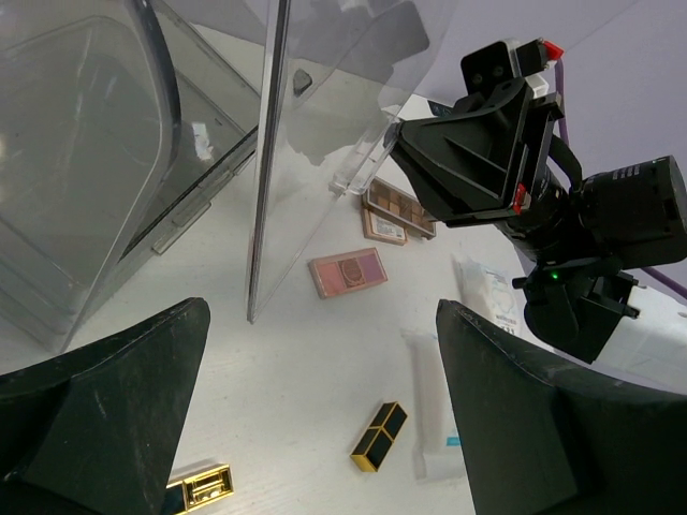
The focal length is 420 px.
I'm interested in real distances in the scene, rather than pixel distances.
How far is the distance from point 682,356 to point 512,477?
1.027 ft

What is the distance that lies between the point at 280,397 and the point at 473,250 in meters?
0.430

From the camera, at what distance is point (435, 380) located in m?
0.534

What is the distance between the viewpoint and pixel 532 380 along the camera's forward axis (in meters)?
0.078

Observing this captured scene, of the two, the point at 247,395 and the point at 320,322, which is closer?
the point at 247,395

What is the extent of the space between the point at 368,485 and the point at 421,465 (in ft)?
0.264

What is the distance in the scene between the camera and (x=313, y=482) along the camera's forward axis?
0.393m

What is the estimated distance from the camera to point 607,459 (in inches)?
2.25

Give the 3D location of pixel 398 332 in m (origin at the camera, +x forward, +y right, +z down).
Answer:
(0.526, 0.079, 0.088)

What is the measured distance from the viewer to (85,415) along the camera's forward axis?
79mm

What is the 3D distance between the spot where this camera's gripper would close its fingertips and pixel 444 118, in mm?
161

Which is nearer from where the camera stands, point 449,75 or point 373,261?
point 373,261

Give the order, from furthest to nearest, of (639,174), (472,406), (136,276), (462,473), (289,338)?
(462,473), (289,338), (136,276), (639,174), (472,406)

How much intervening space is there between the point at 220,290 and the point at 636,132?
70.6 cm

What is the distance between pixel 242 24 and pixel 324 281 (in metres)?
0.338

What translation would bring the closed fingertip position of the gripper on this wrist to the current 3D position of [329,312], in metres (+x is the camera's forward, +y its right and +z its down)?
(0.323, -0.002, 0.041)

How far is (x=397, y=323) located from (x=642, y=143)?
52.2cm

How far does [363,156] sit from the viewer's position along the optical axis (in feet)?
0.718

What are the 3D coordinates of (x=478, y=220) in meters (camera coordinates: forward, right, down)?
(0.285, 0.097, -0.028)

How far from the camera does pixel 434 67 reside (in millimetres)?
703

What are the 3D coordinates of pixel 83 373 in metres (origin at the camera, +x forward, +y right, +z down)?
(0.081, -0.049, 0.022)

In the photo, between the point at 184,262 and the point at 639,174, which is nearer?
the point at 639,174

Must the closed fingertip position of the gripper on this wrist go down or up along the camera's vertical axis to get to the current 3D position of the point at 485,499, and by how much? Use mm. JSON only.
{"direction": "down", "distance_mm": 41}

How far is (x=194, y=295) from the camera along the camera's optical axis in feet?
1.275

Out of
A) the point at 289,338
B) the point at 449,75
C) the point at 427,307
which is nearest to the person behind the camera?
the point at 289,338

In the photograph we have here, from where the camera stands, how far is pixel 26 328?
0.301 metres

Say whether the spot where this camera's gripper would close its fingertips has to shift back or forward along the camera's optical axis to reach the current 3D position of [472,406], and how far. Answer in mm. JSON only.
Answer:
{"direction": "back", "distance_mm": 38}
